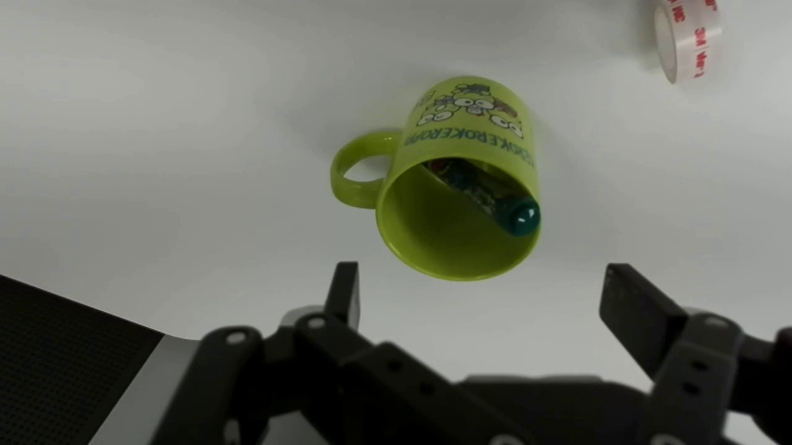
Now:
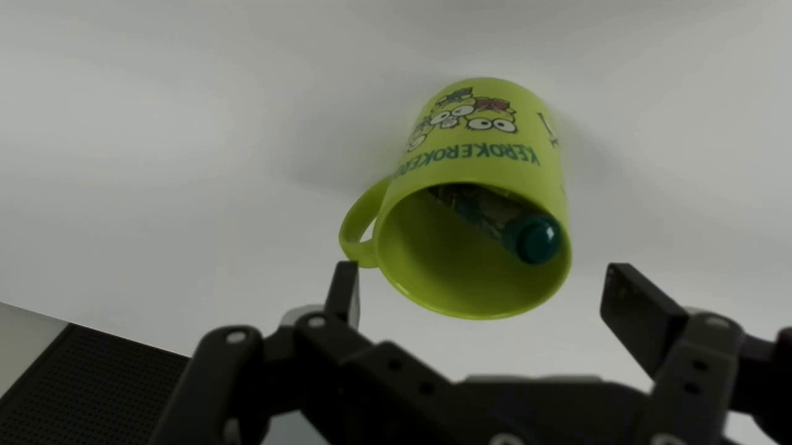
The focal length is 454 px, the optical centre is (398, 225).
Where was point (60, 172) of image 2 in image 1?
[5, 118]
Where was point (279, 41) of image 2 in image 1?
[238, 33]
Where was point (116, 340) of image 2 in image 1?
[29, 298]
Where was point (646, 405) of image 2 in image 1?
on the gripper
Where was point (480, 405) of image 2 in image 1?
on the gripper
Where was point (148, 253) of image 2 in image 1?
[85, 207]
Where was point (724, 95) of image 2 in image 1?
[584, 131]
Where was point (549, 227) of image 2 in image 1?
moved
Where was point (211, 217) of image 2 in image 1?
[155, 180]
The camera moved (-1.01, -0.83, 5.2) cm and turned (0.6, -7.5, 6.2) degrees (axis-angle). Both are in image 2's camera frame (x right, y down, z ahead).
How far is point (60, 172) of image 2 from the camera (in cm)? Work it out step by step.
Same point in image 1: (5, 118)
Lens distortion: small
With the camera's turn undone = (5, 118) rotated by (-0.6, 7.5, -6.2) degrees = (92, 169)
Shift in x = 92 - 60 = 32 px
Pixels from centre = 92 - 398 = -306 px
Depth = (focal length · move right - pixels from centre · move ahead) / shift = (454 · (-1.01) - (-306) · 5.2) / 32 = (-458.54 - (-1591.2)) / 32 = 1132.66 / 32 = 35.4 cm
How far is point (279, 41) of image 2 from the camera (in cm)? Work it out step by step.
Same point in image 1: (238, 33)
Lens distortion: small
With the camera's turn undone = (238, 33) rotated by (-0.6, 7.5, -6.2) degrees = (284, 60)
Shift in y = 60 - 41 = 19 px
Pixels from centre = 60 - 225 = -165 px
Depth = (focal length · move down - pixels from centre · move ahead) / shift = (454 · (-0.83) - (-165) · 5.2) / 19 = (-376.82 - (-858)) / 19 = 481.18 / 19 = 25.3 cm
